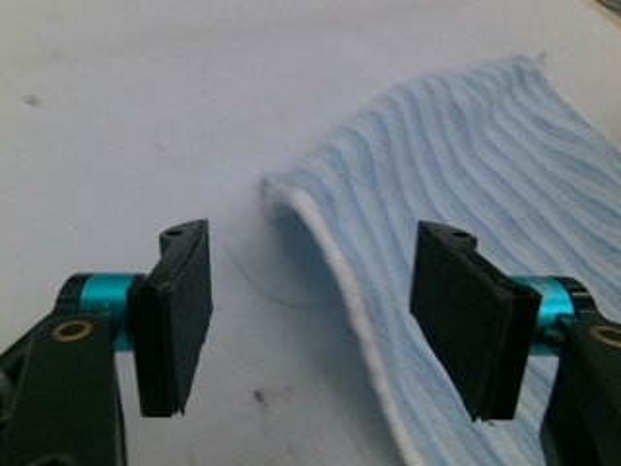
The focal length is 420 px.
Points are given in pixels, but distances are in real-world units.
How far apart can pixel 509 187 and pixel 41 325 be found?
234mm

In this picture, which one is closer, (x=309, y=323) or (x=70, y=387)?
(x=70, y=387)

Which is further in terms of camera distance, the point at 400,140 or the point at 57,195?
the point at 400,140

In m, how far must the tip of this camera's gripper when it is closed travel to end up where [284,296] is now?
0.048

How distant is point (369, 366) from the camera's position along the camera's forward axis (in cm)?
15.3

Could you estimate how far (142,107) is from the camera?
0.191m

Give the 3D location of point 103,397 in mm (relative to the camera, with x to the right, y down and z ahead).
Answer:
(-27, 21, 52)

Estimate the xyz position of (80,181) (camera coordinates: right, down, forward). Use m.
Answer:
(-0.091, -0.020, 0.158)

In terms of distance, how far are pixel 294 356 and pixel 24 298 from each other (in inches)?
3.59

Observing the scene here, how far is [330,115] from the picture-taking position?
228 mm

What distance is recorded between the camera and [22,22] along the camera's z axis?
0.652 ft

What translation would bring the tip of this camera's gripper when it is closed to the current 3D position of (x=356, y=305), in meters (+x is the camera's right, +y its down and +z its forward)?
(0.018, 0.020, 0.050)

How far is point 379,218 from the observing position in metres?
0.194

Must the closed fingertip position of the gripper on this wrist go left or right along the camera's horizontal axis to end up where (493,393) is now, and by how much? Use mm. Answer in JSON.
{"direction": "right", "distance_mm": 33}

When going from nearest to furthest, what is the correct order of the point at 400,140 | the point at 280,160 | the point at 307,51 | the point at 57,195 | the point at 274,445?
1. the point at 274,445
2. the point at 57,195
3. the point at 280,160
4. the point at 400,140
5. the point at 307,51

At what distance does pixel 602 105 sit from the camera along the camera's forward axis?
331 mm

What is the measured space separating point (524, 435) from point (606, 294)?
0.096m

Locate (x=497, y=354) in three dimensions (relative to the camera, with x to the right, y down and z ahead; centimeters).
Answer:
(3.2, 2.1, 7.5)

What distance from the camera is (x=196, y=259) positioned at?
0.087 m

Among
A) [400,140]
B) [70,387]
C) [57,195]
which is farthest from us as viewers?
[400,140]

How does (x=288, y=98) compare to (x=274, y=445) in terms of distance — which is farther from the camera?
(x=288, y=98)

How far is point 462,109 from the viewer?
0.838 feet

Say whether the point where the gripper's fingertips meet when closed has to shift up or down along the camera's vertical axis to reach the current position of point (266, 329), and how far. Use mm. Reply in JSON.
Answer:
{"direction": "down", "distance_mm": 27}

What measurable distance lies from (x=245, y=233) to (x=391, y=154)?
9.1cm

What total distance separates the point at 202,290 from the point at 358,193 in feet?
0.390

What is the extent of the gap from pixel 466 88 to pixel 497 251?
0.114m

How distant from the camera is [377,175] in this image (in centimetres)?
20.6
